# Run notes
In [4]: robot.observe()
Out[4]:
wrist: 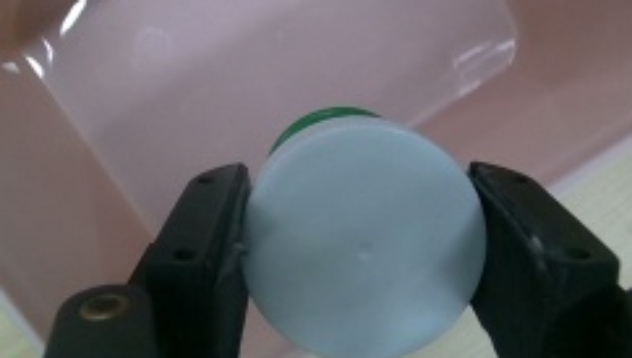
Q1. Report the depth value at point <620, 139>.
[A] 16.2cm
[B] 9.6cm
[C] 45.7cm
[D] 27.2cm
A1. A

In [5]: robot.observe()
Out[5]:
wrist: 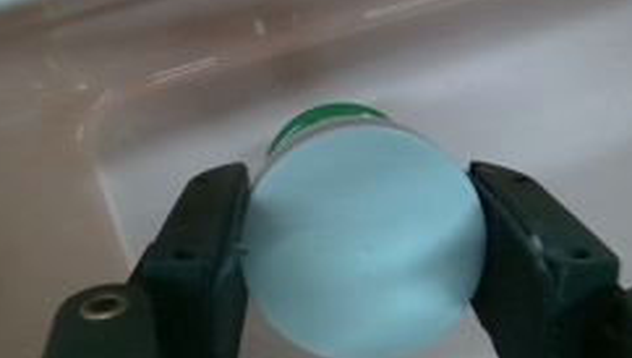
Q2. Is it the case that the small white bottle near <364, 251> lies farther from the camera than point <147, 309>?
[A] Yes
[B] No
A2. A

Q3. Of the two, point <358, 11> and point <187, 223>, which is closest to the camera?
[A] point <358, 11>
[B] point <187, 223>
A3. B

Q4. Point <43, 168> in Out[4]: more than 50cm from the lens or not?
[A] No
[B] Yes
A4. A

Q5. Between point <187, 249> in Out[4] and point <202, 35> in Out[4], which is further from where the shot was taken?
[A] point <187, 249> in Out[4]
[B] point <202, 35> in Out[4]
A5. B

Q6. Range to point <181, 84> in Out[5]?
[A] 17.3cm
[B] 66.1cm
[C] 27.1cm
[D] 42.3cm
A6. A

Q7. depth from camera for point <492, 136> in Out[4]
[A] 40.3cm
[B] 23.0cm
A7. B

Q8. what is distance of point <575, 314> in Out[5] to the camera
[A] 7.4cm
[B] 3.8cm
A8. A

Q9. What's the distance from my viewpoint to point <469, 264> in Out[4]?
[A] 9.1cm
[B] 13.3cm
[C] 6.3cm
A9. A

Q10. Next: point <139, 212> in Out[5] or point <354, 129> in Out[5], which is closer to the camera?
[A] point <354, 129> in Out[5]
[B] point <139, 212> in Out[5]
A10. A

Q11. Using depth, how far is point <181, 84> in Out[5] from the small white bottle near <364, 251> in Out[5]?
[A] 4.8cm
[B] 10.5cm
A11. B

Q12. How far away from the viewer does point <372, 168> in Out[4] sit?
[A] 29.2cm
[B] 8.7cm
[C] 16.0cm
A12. B

